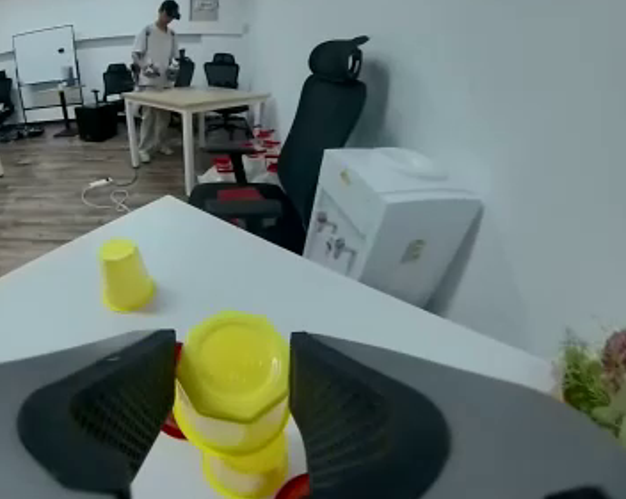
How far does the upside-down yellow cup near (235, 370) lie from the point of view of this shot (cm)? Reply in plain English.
The distance between the lens and the upside-down yellow cup near (235, 370) is 10.3 cm.
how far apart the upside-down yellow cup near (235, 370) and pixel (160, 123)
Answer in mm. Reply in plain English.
The real-world distance between the upside-down yellow cup near (235, 370) and pixel (160, 123) is approximately 2998 mm.
